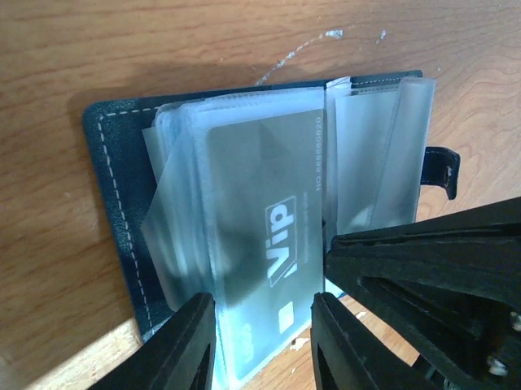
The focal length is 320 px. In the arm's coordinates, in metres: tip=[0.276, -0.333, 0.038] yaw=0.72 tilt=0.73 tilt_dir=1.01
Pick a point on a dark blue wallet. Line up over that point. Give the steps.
Dark blue wallet: pixel (115, 123)
Where the gripper would land: (243, 299)
Gap right in the picture: about -0.030 m
Gap up in the picture: about 0.055 m
Picture right, in the arm's axes = (cos(yaw), sin(yaw)) = (cos(0.72), sin(0.72)) = (0.752, 0.659)
Picture up, in the arm's axes = (-sin(yaw), cos(yaw)) = (-0.659, 0.752)
Move = gap right * picture right + gap up * picture up = -0.030 * (0.752, 0.659) + 0.055 * (-0.659, 0.752) = (-0.059, 0.022) m
Target = tip + move = (0.276, -0.333) + (-0.059, 0.022) = (0.217, -0.311) m
Length of the move = sqrt((-0.059)^2 + 0.022^2) = 0.063 m
Lined up before moving (within 0.02 m)? 0.063 >= 0.02, so no
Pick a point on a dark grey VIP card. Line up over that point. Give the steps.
Dark grey VIP card: pixel (264, 162)
Where the gripper would land: (243, 299)
Gap right in the picture: about 0.009 m
Gap up in the picture: about 0.044 m
Picture right, in the arm's axes = (cos(yaw), sin(yaw)) = (cos(0.72), sin(0.72)) = (0.752, 0.659)
Picture up, in the arm's axes = (-sin(yaw), cos(yaw)) = (-0.659, 0.752)
Move = gap right * picture right + gap up * picture up = 0.009 * (0.752, 0.659) + 0.044 * (-0.659, 0.752) = (-0.022, 0.039) m
Target = tip + move = (0.276, -0.333) + (-0.022, 0.039) = (0.254, -0.294) m
Length of the move = sqrt((-0.022)^2 + 0.039^2) = 0.045 m
Lined up before moving (within 0.02 m)? 0.045 >= 0.02, so no
